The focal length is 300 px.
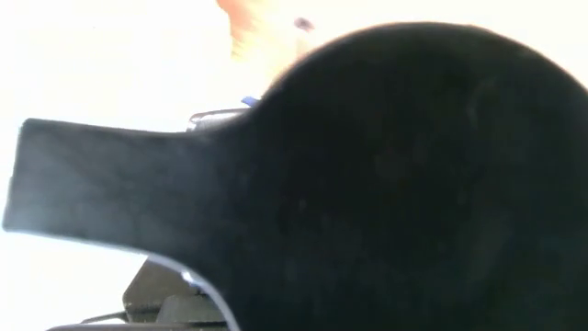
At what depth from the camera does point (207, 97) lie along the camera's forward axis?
1.268 ft

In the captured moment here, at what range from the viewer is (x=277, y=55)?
437 mm
